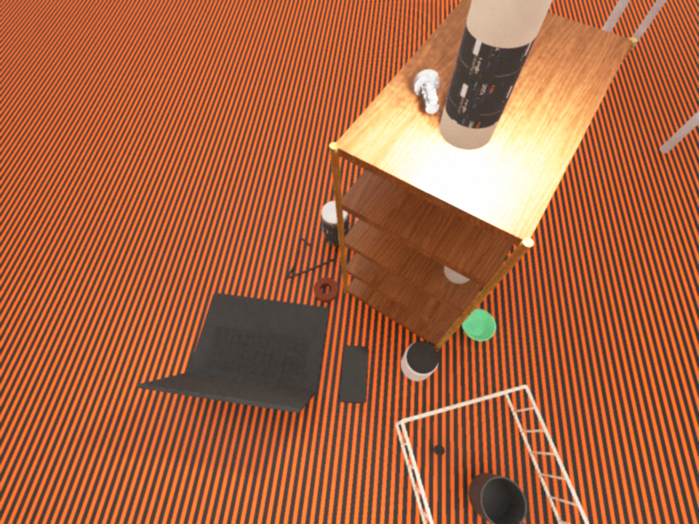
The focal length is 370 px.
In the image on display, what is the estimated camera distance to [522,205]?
1.561 feet

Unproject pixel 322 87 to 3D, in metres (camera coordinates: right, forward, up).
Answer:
(-0.102, 1.415, 0.669)

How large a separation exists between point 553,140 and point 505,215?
154mm

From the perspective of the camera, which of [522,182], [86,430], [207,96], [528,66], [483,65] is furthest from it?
[207,96]

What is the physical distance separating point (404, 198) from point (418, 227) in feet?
0.205

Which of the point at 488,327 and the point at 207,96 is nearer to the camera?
the point at 488,327

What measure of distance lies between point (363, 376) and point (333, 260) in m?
0.343

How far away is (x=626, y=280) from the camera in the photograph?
104.5 centimetres

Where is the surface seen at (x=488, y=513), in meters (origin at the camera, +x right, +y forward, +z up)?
(0.307, 0.811, -0.555)

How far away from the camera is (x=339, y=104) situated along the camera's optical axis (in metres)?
1.374

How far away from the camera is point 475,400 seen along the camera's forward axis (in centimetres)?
79.3

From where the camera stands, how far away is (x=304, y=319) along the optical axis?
1.005 meters

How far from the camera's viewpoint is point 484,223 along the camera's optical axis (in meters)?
0.472

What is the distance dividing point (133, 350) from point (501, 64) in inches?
41.48

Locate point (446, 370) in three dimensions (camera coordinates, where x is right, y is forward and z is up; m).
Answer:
(0.249, 0.949, -0.280)

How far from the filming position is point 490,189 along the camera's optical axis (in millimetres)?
488

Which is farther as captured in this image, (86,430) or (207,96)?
(207,96)

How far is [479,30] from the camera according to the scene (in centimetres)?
38.2

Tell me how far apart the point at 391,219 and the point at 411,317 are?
433mm

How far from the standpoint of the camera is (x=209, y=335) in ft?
3.250

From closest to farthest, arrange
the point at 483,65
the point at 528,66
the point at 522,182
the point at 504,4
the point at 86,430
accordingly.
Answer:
the point at 504,4 < the point at 483,65 < the point at 522,182 < the point at 528,66 < the point at 86,430

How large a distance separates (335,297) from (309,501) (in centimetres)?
48.9
